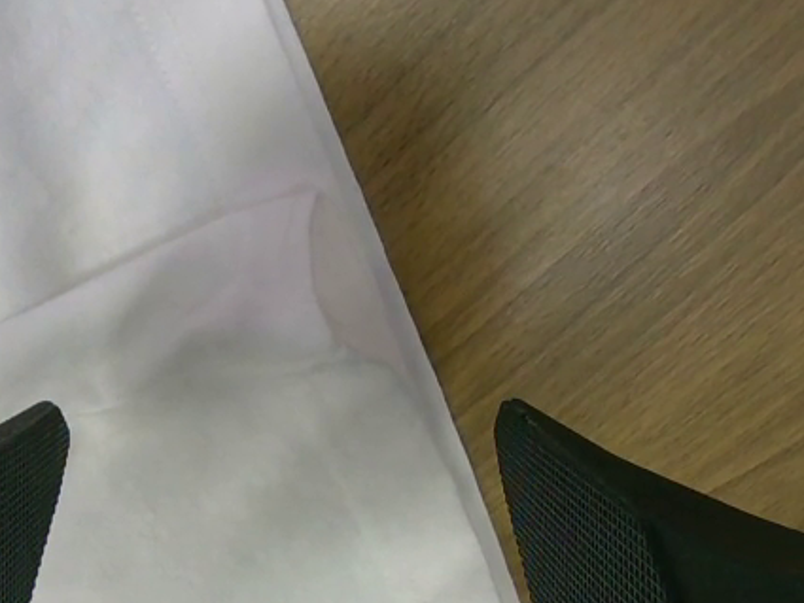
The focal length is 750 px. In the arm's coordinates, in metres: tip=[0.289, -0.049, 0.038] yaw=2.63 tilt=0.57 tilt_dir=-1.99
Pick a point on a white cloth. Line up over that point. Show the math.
White cloth: pixel (21, 161)
Where the gripper would land: (286, 373)
Gap right in the image ≈ -0.056 m
Gap up in the image ≈ 0.049 m
Image right, in the arm's axes = (cos(yaw), sin(yaw)) = (cos(2.63), sin(2.63)) = (-0.872, 0.490)
Image up, in the arm's axes = (-sin(yaw), cos(yaw)) = (-0.490, -0.872)
Move = gap right * image right + gap up * image up = -0.056 * (-0.872, 0.490) + 0.049 * (-0.490, -0.872) = (0.025, -0.070) m
Target = tip + move = (0.289, -0.049) + (0.025, -0.070) = (0.314, -0.119) m
Distance to move = sqrt(0.025^2 + (-0.070)^2) = 0.074 m
Lined up before the move (within 0.02 m)? 0.074 >= 0.02, so no
